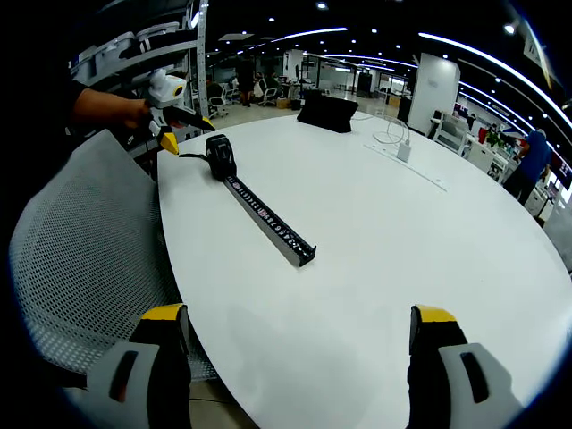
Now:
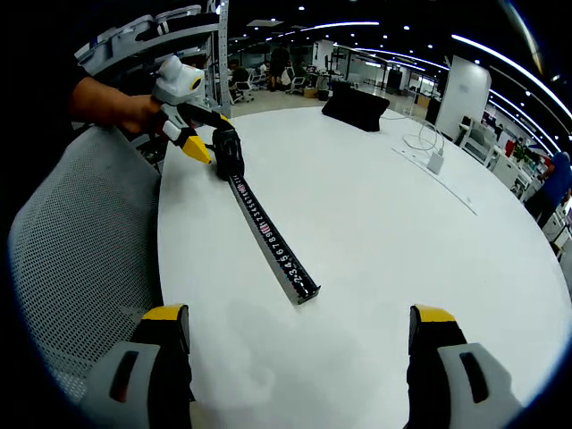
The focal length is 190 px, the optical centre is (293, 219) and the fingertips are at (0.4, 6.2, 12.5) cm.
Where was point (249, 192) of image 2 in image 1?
[244, 188]
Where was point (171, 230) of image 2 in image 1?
[175, 229]
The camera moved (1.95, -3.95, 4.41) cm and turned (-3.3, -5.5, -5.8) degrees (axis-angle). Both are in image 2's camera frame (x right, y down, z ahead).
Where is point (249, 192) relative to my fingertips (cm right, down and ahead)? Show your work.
Match in image 1: (244, 188)
Lens distortion: small
Without the rotation = (244, 188) rotated by (3.3, 5.5, 5.8) degrees = (266, 173)
Shift in y = 173 - 192 = -19 px
Pixels from centre = 173 - 219 = -46 px
Depth = (focal length × move down - pixels from centre × move ahead) / shift = (190 × (-3.95) - (-46) × 4.41) / (-19) = (-750.5 - (-202.86)) / (-19) = -547.64 / (-19) = 28.8 cm
Right of the camera ≈ -6.8 cm
Down from the camera ≈ -4.2 cm
Offset = (right, down, depth) - fingertips = (-6.8, -4.2, 28.8) - (0.4, 6.2, 12.5) = (-7.2, -10.4, 16.3) cm
Between the fingers? no
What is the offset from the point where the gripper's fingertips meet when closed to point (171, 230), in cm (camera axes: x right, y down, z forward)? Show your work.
Match in image 1: (175, 229)
Lens distortion: too large to triangulate
Depth ≈ 24.2 cm
Right of the camera ≈ -18.3 cm
Down from the camera ≈ 1.6 cm
Offset = (right, down, depth) - fingertips = (-18.3, 1.6, 24.2) - (0.4, 6.2, 12.5) = (-18.7, -4.6, 11.7) cm
Between the fingers? no
